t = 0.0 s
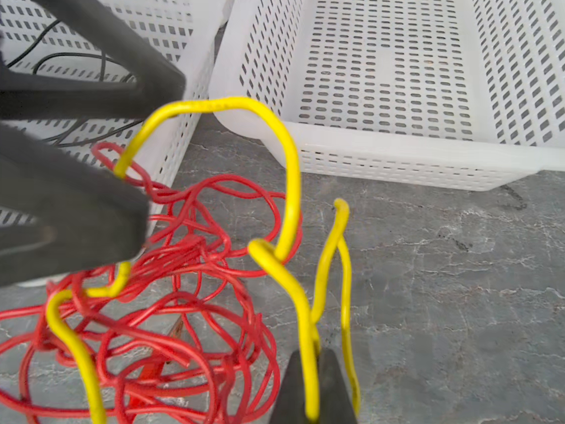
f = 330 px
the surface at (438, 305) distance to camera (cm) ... 25.1
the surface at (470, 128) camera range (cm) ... 30.2
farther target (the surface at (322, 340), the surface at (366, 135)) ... surface at (322, 340)
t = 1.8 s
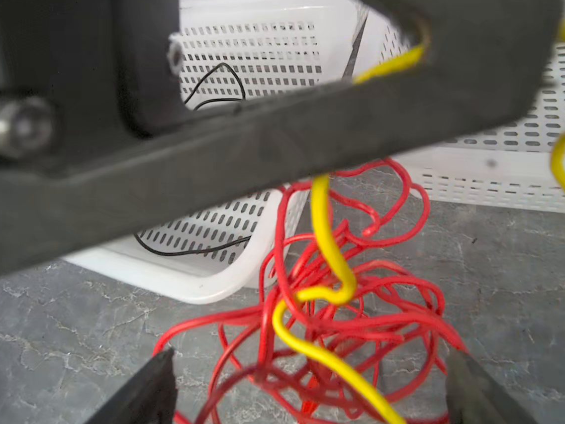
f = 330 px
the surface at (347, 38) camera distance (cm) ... 26.9
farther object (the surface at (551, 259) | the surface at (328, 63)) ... surface at (328, 63)
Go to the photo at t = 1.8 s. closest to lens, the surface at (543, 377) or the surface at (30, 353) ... surface at (543, 377)
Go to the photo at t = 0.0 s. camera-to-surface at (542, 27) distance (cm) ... 24.7
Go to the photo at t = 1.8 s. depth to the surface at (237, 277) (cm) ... 18.5
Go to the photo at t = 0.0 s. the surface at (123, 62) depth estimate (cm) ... 10.8
